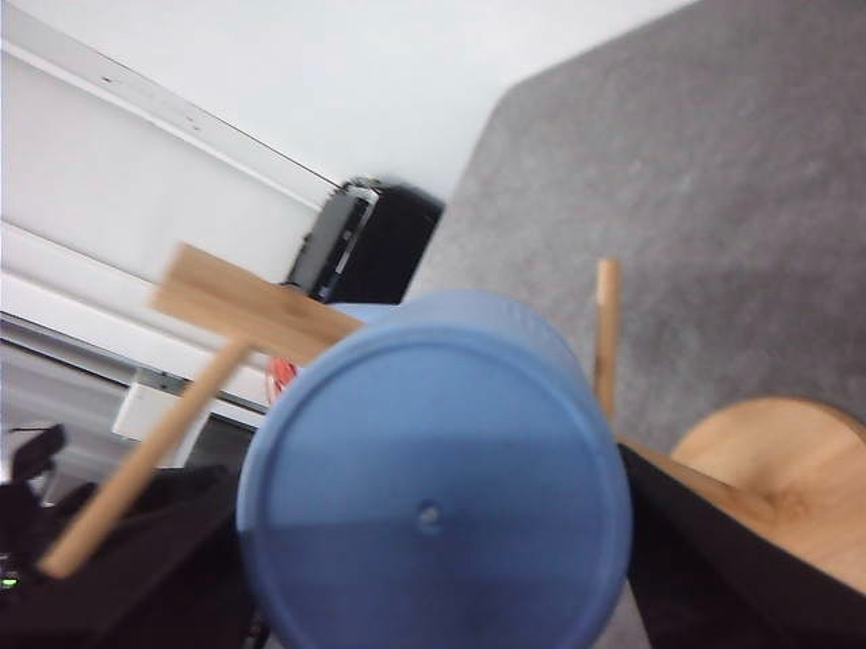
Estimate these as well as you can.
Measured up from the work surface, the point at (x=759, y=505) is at 26 mm.
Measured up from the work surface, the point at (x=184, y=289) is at 332 mm.
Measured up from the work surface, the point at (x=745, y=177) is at 0 mm.
